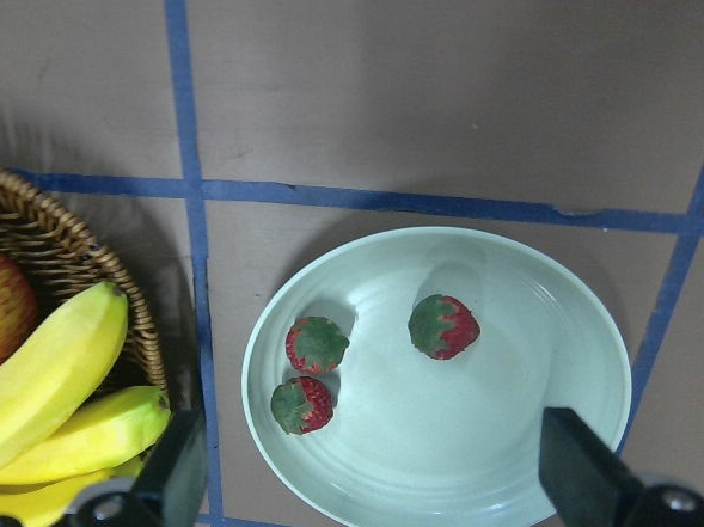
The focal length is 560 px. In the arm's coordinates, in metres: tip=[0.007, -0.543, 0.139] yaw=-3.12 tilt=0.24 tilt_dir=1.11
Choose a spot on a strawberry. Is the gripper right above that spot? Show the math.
Strawberry: pixel (301, 400)
Going straight down, the gripper lands at: (388, 263)
Gap right in the picture ≈ -0.043 m
Gap up in the picture ≈ -0.074 m
Picture right, in the arm's axes = (cos(yaw), sin(yaw)) = (cos(-3.12), sin(-3.12)) = (-1.000, -0.022)
Picture up, in the arm's axes = (-sin(yaw), cos(yaw)) = (0.022, -1.000)
Move = gap right × picture right + gap up × picture up = -0.043 × (-1.000, -0.022) + (-0.074) × (0.022, -1.000) = (0.041, 0.075) m
New position = tip + move = (0.007, -0.543) + (0.041, 0.075) = (0.048, -0.468) m
Distance to move = √(0.041² + 0.075²) = 0.085 m
Lined up (within 0.02 m)? 0.085 ≥ 0.02, so no
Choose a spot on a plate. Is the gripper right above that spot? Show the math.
Plate: pixel (423, 457)
Going straight down, the gripper lands at: (388, 263)
Gap right in the picture ≈ 0.022 m
Gap up in the picture ≈ -0.127 m
Picture right, in the arm's axes = (cos(yaw), sin(yaw)) = (cos(-3.12), sin(-3.12)) = (-1.000, -0.022)
Picture up, in the arm's axes = (-sin(yaw), cos(yaw)) = (0.022, -1.000)
Move = gap right × picture right + gap up × picture up = 0.022 × (-1.000, -0.022) + (-0.127) × (0.022, -1.000) = (-0.025, 0.127) m
New position = tip + move = (0.007, -0.543) + (-0.025, 0.127) = (-0.018, -0.416) m
Distance to move = √((-0.025)² + 0.127²) = 0.129 m
Lined up (within 0.02 m)? 0.129 ≥ 0.02, so no
